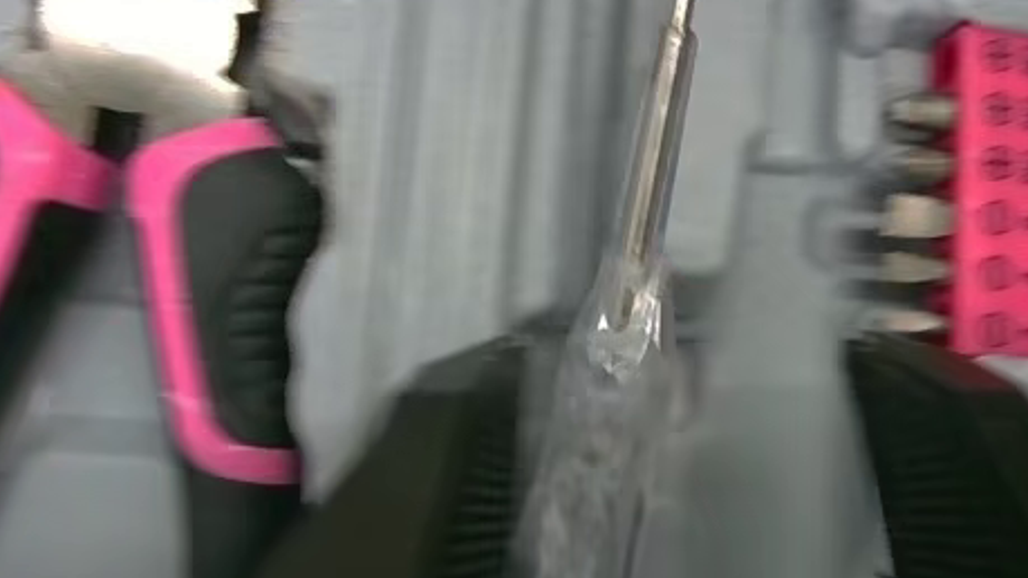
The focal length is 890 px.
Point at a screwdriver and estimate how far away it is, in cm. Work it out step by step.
Location: (610, 406)
Endpoints: (572, 333), (673, 353)
Size in the image = √((673 − 572)² + (353 − 333)²) = 103 px
True size ≈ 1.1 cm
Depth = focal length × true size / size in the image = 890 × 1.1 / 103 = 9.5 cm
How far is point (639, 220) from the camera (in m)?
0.113
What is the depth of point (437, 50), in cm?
11.5
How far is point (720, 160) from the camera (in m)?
0.119
